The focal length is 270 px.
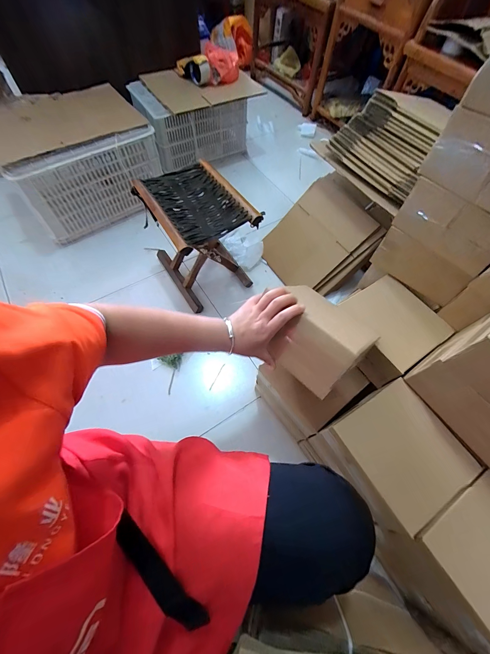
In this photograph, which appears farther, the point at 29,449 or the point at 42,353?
the point at 42,353

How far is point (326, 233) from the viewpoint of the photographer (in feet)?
3.20

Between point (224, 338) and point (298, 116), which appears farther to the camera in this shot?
point (298, 116)

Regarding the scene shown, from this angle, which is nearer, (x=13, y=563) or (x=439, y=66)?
(x=13, y=563)

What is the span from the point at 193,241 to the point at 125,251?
21.83 inches

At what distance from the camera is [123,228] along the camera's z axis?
111.6cm

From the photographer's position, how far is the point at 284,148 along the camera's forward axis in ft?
4.81

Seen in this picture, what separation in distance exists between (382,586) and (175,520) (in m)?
0.60

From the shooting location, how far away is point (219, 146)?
133.8 centimetres

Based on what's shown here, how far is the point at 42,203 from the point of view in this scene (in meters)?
0.94

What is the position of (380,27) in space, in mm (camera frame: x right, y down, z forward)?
(569, -1259, 1140)

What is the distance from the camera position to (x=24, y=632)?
16.4 cm

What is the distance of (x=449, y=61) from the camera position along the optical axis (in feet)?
3.36

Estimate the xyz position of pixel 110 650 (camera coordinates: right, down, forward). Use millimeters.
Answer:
(-145, 349, 293)

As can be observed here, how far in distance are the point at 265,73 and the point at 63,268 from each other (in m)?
1.70

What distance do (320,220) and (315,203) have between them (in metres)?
0.07

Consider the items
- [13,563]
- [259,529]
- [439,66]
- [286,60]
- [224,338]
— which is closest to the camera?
[13,563]

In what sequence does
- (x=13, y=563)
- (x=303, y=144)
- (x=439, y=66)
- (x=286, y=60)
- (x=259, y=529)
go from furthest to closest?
(x=286, y=60), (x=303, y=144), (x=439, y=66), (x=259, y=529), (x=13, y=563)

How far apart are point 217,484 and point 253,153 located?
1.55m

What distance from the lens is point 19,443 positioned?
17.3cm

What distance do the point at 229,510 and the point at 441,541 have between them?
475 millimetres

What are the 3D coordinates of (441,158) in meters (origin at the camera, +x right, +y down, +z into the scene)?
(0.350, -0.299, 0.482)

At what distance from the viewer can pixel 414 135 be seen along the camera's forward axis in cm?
75.8
